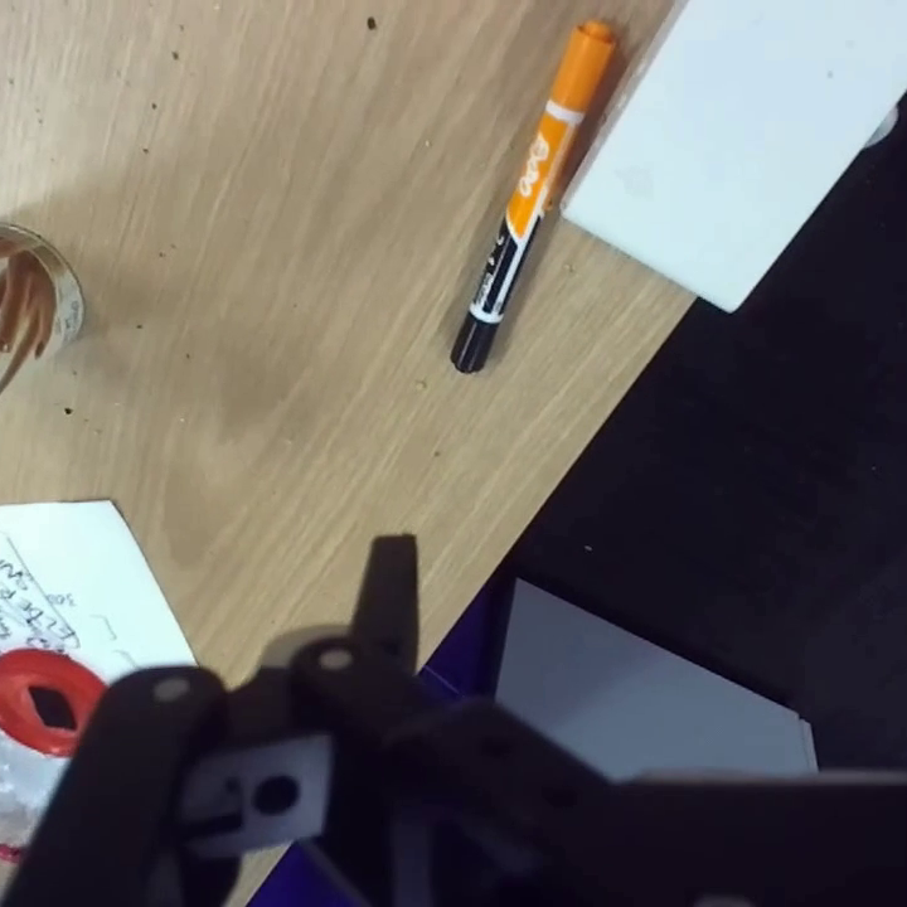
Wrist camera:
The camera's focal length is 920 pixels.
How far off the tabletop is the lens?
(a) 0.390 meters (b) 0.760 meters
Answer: a
